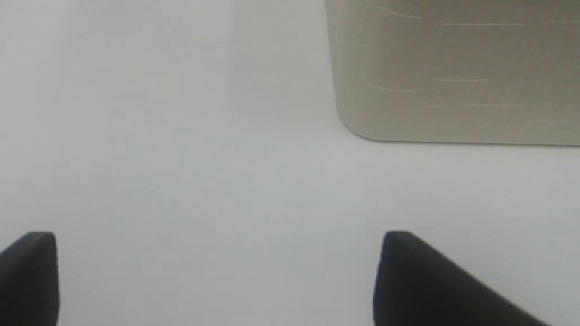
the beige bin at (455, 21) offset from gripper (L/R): Right by 15 cm
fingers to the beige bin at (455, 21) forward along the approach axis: 23 cm
